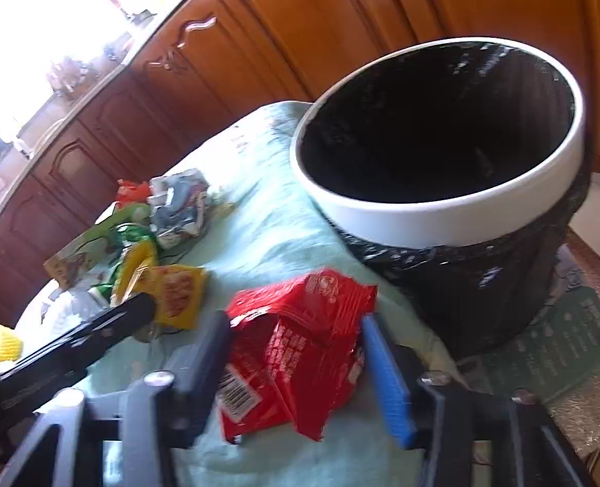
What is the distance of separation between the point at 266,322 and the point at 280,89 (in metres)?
0.93

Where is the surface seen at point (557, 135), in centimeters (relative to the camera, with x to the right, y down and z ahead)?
(18.2, -7.4, 15.8)

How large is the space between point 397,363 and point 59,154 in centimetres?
161.2

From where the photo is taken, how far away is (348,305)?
0.378 ft

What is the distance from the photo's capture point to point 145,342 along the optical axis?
0.21 meters

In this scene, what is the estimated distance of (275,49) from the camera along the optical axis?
2.443 ft

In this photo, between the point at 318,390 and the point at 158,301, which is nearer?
the point at 318,390

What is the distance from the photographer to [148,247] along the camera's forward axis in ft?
0.69

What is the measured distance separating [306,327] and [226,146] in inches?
11.95

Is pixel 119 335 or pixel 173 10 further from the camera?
pixel 173 10

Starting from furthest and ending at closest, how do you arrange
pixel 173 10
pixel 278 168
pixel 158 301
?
pixel 173 10 > pixel 278 168 > pixel 158 301

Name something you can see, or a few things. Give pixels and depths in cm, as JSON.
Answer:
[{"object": "white-rimmed trash bin", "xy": [442, 203], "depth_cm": 11.9}, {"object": "red snack wrapper", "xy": [293, 346], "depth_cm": 10.2}]

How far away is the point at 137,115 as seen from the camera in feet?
4.35

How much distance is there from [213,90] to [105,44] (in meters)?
1.07

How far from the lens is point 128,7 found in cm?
151.6

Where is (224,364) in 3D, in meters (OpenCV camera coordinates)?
(-0.025, 0.041, 0.099)

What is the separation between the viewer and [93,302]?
221mm

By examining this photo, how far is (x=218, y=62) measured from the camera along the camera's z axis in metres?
0.91
